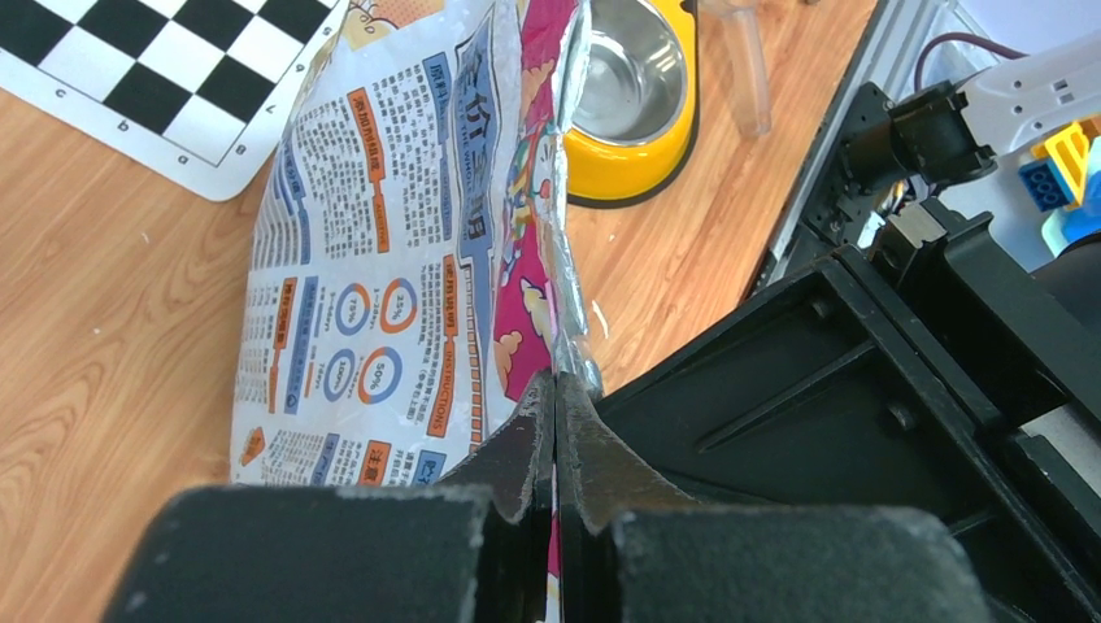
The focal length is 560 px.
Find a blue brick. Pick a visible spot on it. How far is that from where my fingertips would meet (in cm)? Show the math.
Where the fingertips would meet: at (555, 383), depth ≈ 14.9 cm
Blue brick: at (1041, 178), depth ≈ 69.6 cm
Forward = object depth - fingertip depth = 69.6 - 14.9 = 54.7 cm
Right of the fingertips ≈ 60.3 cm
Down from the fingertips ≈ -19.2 cm
Straight-line distance = √(forward² + right² + down²) = √(54.7² + 60.3² + (-19.2)²) = 83.6 cm
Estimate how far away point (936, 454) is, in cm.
11.8
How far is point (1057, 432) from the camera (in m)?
0.099
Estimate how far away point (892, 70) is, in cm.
64.6
